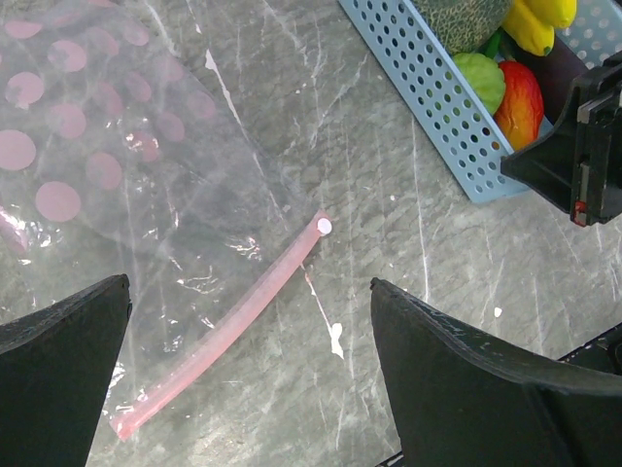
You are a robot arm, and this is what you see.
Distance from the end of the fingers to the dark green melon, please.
I'd put it at 35.1 centimetres.
